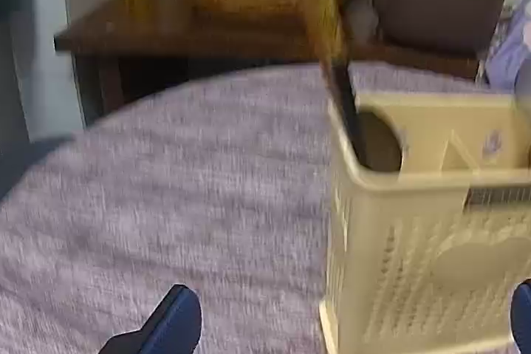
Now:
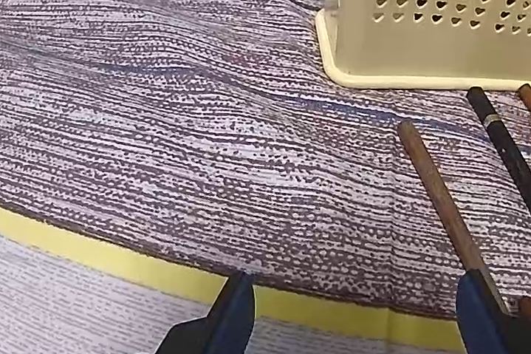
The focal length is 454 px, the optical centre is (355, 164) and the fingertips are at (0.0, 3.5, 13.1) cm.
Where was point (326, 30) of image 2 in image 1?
[328, 319]
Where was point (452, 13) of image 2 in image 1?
[420, 323]
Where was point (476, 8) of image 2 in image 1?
[439, 315]
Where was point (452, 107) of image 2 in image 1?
out of view
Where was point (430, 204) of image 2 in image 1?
out of view
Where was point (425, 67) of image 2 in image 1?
[404, 352]
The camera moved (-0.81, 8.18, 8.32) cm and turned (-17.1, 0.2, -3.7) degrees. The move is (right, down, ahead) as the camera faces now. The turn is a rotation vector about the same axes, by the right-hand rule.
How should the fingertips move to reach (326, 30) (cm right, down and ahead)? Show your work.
In image 1: (328, 319)
Lens distortion: too large to triangulate
Estimated depth: about 21.9 cm
Right of the camera = (x - centre x) * depth / focal length = (326 - 355) * 21.9 / 454 = -1.4 cm
Down from the camera = (y - centre y) * depth / focal length = (30 - 164) * 21.9 / 454 = -6.5 cm
Offset = (right, down, depth) - fingertips = (-1.4, -6.5, 21.9) - (0.0, 3.5, 13.1) = (-1.4, -10.0, 8.8) cm
Between the fingers? no
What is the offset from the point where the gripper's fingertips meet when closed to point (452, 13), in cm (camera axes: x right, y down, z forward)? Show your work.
In image 1: (420, 323)
Lens distortion: too large to triangulate
Estimated depth: about 18.2 cm
Right of the camera: about 4.1 cm
Down from the camera: about -6.4 cm
Offset = (right, down, depth) - fingertips = (4.1, -6.4, 18.2) - (0.0, 3.5, 13.1) = (4.1, -9.9, 5.1) cm
Between the fingers? no
